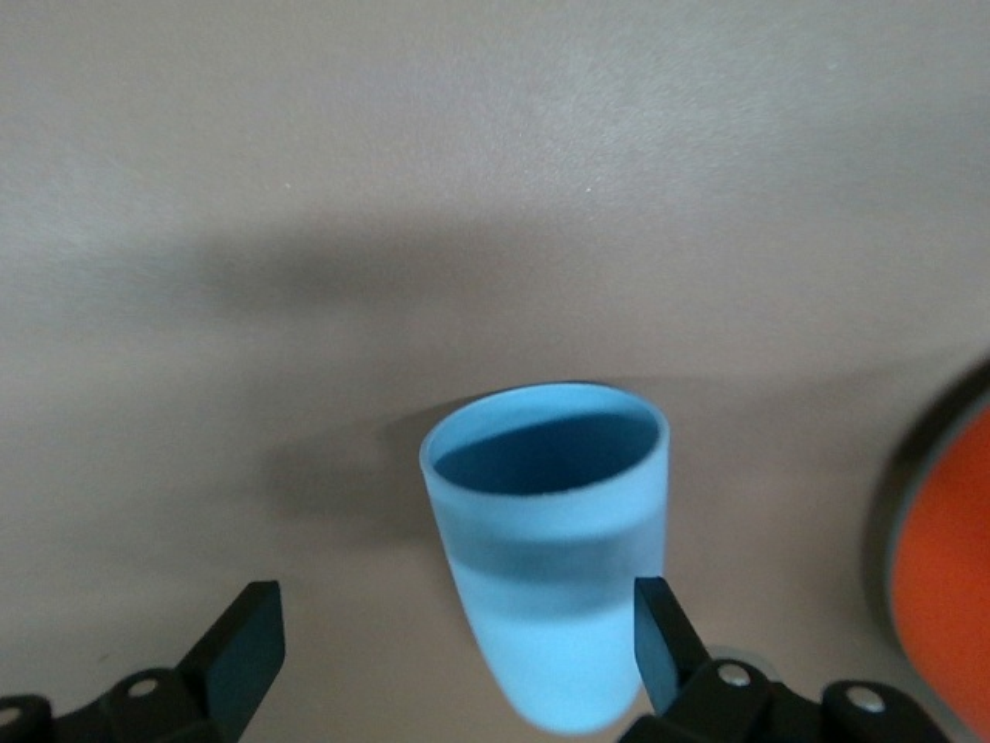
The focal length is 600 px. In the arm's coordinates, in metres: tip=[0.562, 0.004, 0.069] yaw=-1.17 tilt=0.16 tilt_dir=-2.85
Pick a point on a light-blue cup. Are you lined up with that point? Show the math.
Light-blue cup: at (545, 475)
Spot straight below the gripper: (463, 553)
Gap right in the picture ≈ 0.027 m
Gap up in the picture ≈ 0.003 m
Picture right, in the arm's axes = (cos(yaw), sin(yaw)) = (cos(-1.17), sin(-1.17)) = (0.390, -0.921)
Picture up, in the arm's axes = (-sin(yaw), cos(yaw)) = (0.921, 0.390)
Move = gap right × picture right + gap up × picture up = 0.027 × (0.390, -0.921) + 0.003 × (0.921, 0.390) = (0.013, -0.024) m
Target = tip + move = (0.562, 0.004) + (0.013, -0.024) = (0.575, -0.020) m
Length of the move = √(0.013² + (-0.024)²) = 0.027 m
Lined up (within 0.02 m)? 0.027 ≥ 0.02, so no
